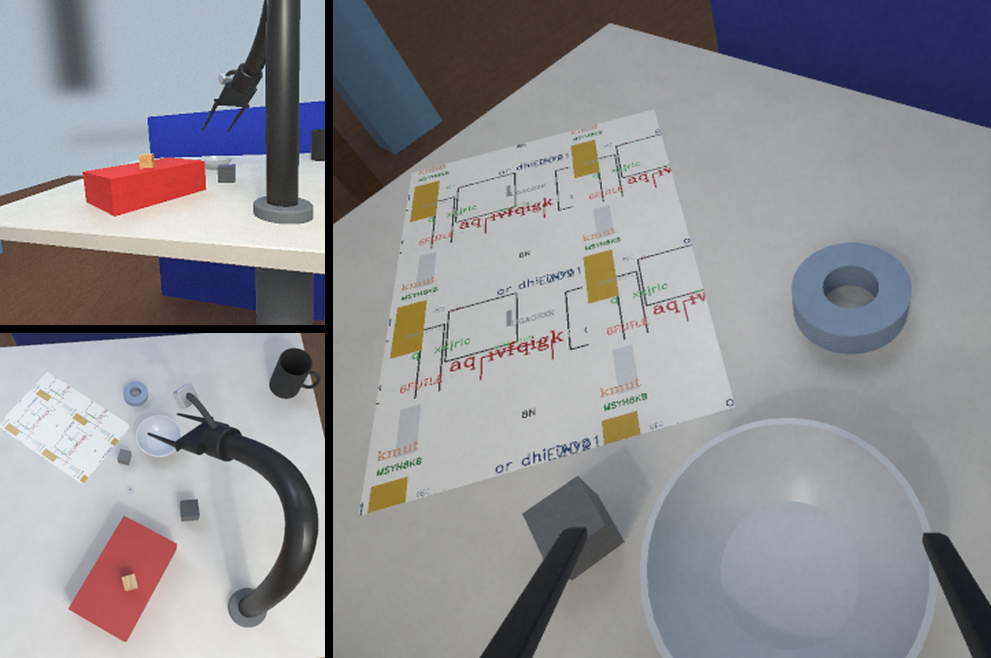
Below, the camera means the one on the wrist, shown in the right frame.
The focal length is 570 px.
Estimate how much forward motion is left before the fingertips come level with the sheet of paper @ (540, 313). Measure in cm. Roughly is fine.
The approach depth from the fingertips to the sheet of paper @ (540, 313) is about 23 centimeters.
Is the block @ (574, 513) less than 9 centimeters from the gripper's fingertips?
No.
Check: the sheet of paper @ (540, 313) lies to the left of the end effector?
Yes.
